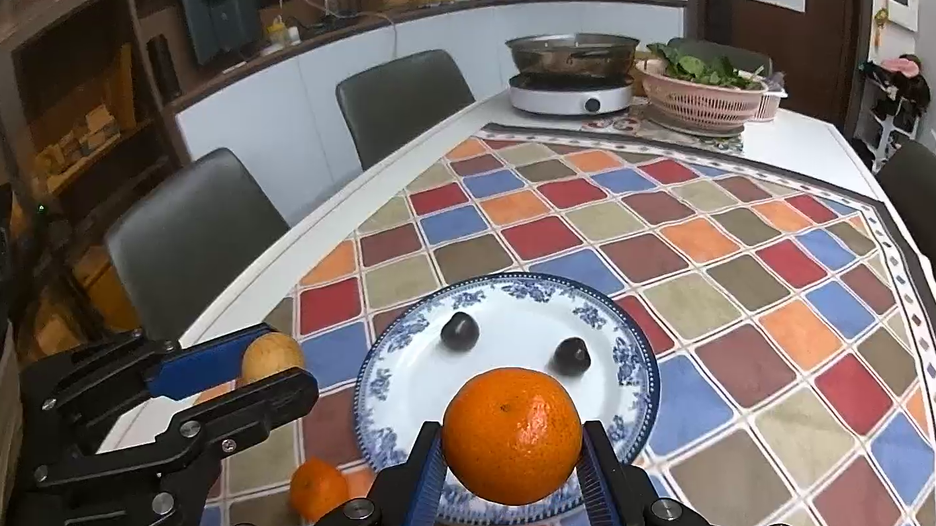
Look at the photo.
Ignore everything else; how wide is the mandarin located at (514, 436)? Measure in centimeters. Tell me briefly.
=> Edge to edge, the mandarin located at (514, 436) spans 3.8 cm.
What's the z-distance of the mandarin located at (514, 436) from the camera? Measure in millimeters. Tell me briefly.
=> The camera is separated from the mandarin located at (514, 436) by 99 mm.
